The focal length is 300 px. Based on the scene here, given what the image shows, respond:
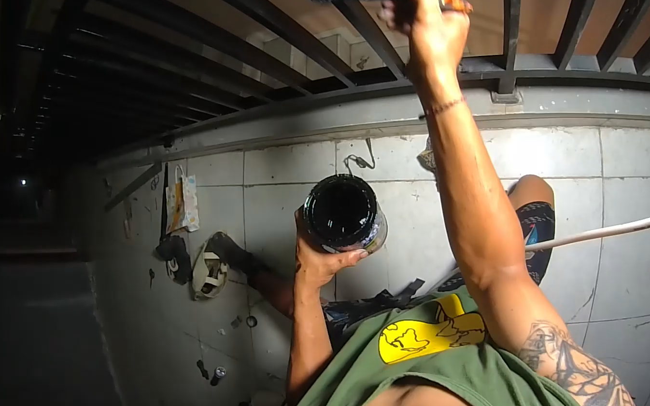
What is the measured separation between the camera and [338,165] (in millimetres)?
923

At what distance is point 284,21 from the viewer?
1.216ft

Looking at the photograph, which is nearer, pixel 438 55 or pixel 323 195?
pixel 438 55

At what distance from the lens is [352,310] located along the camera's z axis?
66.0 cm

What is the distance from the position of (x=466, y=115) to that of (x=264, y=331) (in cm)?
112.4

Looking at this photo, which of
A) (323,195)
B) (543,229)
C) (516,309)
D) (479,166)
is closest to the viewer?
(516,309)

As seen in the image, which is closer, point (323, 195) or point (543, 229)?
point (323, 195)

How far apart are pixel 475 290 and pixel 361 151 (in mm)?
633

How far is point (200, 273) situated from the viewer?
108.0 cm

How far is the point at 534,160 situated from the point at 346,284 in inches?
26.27

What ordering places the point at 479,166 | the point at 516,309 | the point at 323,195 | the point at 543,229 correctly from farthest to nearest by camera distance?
the point at 543,229
the point at 323,195
the point at 479,166
the point at 516,309

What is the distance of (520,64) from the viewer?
0.410 meters

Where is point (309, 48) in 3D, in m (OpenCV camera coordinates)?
(-0.026, -0.254, 0.442)

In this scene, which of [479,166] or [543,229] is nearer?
[479,166]

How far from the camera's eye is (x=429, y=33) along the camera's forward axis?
22.4 centimetres

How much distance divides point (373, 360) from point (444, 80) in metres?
0.306

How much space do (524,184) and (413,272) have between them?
396 millimetres

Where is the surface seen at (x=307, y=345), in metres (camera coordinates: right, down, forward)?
(-0.027, 0.212, 0.404)

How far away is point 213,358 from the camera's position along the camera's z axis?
4.318 ft

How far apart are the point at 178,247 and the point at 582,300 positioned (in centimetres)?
164.2

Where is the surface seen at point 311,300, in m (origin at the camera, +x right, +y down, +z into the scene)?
(-0.020, 0.144, 0.424)

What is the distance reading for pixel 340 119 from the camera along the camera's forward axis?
774mm

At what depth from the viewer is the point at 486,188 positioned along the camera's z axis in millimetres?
259
